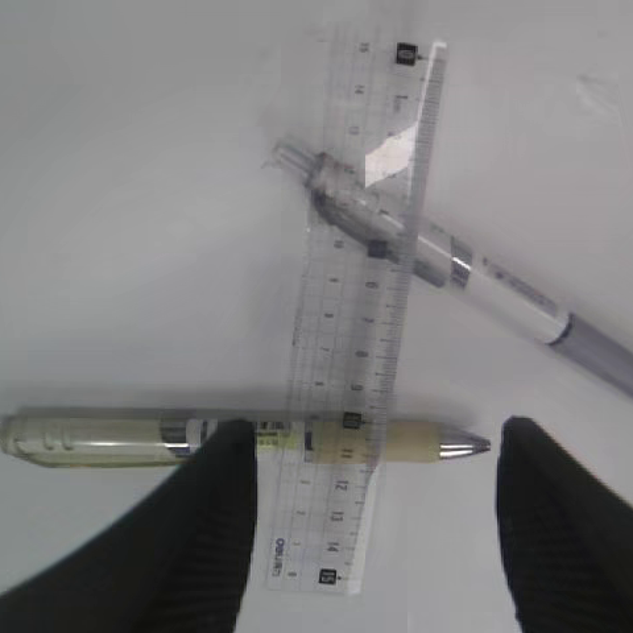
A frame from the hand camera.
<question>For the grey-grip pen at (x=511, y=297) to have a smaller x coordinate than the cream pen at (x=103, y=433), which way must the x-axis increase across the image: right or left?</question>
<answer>left</answer>
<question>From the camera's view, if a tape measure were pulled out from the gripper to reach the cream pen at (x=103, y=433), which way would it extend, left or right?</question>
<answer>left</answer>
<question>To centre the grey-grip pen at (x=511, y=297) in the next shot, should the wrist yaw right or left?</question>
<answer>right</answer>
